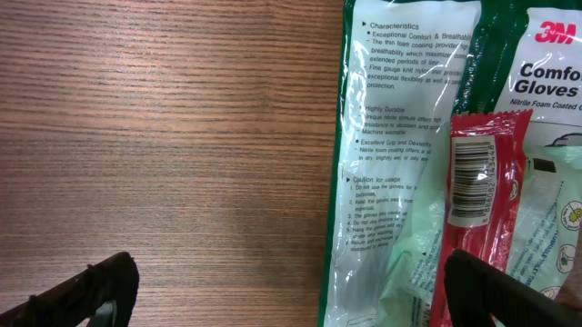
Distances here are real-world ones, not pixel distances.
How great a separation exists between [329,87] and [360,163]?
39 mm

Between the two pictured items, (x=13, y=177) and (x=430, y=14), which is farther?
(x=13, y=177)

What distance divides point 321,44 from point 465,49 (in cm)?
6.1

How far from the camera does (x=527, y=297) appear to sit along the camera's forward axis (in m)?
0.064

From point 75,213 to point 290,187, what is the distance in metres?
0.113

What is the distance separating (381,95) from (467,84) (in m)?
0.039

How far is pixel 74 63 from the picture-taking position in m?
0.134

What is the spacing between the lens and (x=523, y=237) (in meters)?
0.123

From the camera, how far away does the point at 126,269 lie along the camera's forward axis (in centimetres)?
8.4

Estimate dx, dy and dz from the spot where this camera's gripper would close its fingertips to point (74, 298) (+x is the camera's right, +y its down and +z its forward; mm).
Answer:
(-48, -4, -29)

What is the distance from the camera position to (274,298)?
0.558 ft

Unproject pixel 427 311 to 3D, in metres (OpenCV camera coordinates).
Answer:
(0.063, 0.069, 0.137)

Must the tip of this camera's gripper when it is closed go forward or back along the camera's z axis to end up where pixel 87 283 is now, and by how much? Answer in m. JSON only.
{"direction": "back", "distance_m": 0.024}

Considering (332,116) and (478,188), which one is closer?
(478,188)

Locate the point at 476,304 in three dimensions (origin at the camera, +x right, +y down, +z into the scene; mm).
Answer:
(47, 36, 74)

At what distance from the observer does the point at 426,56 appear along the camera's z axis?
0.125 meters

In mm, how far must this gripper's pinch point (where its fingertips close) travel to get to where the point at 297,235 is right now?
65

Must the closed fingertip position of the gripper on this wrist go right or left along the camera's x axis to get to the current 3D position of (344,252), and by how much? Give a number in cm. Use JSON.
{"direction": "right", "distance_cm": 2.6}

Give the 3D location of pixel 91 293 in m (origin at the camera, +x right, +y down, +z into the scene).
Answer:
(-0.048, 0.031, 0.069)

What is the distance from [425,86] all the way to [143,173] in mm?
140

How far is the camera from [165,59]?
135 mm

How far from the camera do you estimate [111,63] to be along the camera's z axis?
0.134 m

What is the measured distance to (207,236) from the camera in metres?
0.158

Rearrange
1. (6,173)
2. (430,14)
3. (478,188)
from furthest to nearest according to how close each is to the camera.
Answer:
(6,173), (430,14), (478,188)

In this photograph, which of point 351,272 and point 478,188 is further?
point 351,272

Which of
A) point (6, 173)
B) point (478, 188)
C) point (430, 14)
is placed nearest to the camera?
point (478, 188)

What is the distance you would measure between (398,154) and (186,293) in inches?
5.42
